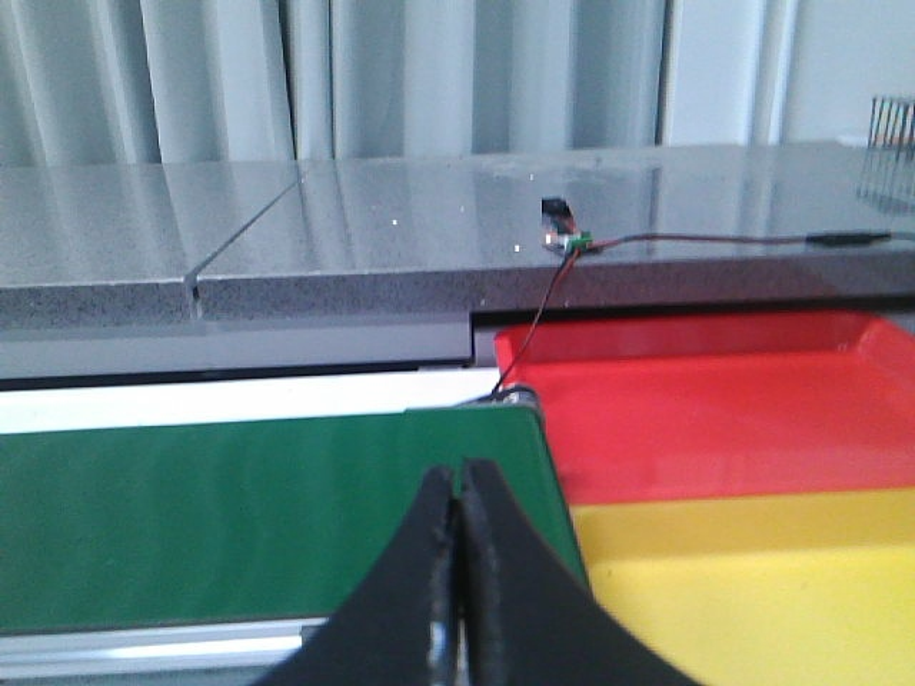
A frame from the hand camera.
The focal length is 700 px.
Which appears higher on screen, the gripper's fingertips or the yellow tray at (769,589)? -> The gripper's fingertips are higher in the image.
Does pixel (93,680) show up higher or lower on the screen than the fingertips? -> Pixel (93,680) is lower in the 2D image.
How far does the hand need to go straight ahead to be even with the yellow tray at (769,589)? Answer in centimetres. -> Roughly 17.8 cm.
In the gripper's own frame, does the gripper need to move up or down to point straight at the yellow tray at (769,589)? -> Shift down.
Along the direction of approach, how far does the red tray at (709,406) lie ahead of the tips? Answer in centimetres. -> The red tray at (709,406): 36.1 cm.
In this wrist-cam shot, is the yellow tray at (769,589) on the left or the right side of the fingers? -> Right, that's it.
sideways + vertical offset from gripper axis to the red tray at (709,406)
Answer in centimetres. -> The gripper should go 18.6 cm to the right and 16.5 cm down.
